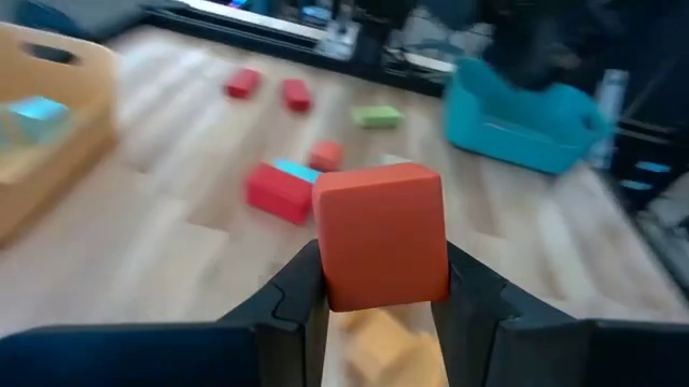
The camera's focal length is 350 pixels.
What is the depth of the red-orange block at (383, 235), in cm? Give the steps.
Physical size ≈ 3.0 cm
Edge pixels: (318, 243), (445, 229)
Size in pixels = √((445 - 318)² + (243 - 229)²) = 128 px
Distance = focal length · physical size / size in pixels = 350 · 3.0 / 128 = 8.2 cm
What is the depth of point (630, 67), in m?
0.530
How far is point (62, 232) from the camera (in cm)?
26.3
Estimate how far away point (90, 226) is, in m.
0.273
